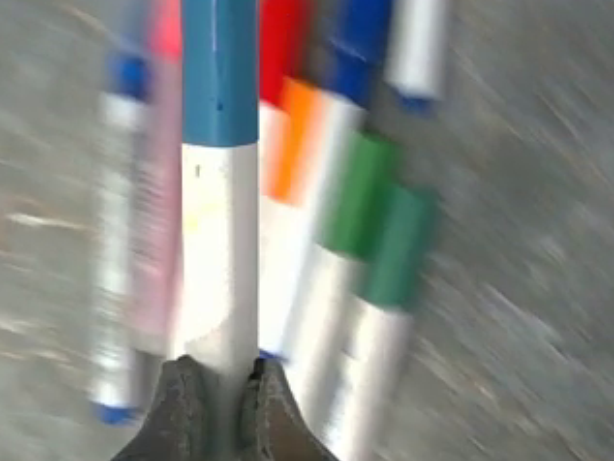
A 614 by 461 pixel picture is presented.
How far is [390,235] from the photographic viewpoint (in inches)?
8.35

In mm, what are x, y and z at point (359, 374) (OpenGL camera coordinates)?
(13, -38, -218)

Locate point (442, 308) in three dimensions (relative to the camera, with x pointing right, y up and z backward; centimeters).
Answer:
(3.4, -2.0, -21.9)

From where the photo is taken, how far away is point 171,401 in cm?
11.8

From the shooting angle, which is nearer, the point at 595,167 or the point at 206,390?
the point at 206,390

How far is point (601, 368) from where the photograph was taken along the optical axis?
21.0 cm

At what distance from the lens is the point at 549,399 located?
21.4cm

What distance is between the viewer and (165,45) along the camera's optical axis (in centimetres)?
22.3

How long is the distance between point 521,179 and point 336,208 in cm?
4.6

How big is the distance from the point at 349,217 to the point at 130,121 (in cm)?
6.5

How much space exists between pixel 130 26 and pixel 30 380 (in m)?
0.110

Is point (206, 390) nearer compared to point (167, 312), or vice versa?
point (206, 390)

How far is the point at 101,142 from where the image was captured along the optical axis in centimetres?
23.9

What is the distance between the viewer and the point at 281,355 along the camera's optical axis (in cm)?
21.7

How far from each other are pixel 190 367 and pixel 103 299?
0.103 meters

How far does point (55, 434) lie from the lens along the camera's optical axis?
0.249 m

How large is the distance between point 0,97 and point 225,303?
0.146 m

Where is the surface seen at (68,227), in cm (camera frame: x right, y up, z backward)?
(-7.1, 0.1, -24.3)

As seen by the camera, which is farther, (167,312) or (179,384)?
(167,312)

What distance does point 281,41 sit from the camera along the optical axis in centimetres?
21.3

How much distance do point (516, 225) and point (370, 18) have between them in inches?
2.44
